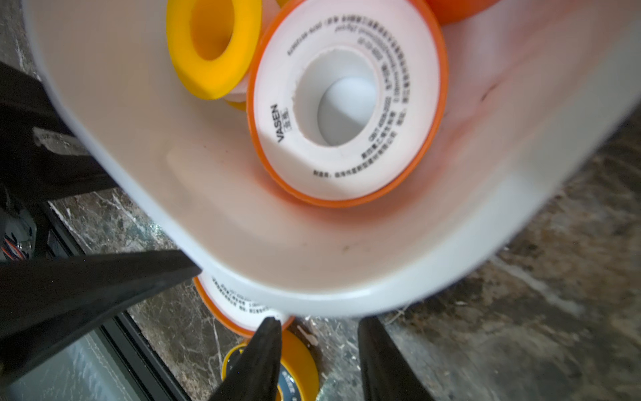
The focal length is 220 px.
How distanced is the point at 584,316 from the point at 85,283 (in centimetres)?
16.7

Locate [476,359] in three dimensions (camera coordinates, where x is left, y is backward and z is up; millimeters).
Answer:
(-67, -96, -64)

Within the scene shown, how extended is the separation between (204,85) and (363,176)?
0.268 ft

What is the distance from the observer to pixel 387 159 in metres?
0.075

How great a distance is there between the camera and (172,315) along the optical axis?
0.178 metres

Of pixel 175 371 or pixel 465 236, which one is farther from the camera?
pixel 175 371

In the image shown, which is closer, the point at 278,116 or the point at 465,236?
the point at 465,236

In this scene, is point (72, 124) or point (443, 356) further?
point (443, 356)

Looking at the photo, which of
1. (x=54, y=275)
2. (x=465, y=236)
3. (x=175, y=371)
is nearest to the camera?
(x=465, y=236)

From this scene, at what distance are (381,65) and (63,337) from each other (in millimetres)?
144

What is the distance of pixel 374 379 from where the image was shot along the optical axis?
0.251 feet

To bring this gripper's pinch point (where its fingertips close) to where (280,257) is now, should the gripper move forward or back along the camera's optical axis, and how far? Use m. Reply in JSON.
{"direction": "back", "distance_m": 0.036}

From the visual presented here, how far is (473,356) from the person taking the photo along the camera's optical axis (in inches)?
3.78

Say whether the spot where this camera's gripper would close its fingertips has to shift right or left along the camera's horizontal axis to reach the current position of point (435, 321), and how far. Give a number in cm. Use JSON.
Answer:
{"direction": "right", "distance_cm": 5.1}

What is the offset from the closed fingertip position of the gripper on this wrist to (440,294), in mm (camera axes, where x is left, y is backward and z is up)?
(-52, -3, 12)

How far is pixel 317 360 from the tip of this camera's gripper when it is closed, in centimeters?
4.7

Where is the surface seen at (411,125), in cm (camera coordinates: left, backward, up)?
(-2.9, -7.1, 2.1)

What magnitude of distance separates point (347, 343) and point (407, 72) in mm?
119

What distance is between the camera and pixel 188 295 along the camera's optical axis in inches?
6.57

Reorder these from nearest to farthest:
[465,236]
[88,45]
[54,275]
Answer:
[465,236] → [54,275] → [88,45]

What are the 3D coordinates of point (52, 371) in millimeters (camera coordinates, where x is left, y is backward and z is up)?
(330, -278, -198)

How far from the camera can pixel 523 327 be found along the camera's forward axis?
3.46 inches

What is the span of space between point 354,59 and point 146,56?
0.322ft

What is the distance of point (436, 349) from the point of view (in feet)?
0.334

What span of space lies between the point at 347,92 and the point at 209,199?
0.231ft

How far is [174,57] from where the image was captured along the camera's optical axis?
0.351 ft

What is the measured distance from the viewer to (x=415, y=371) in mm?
106
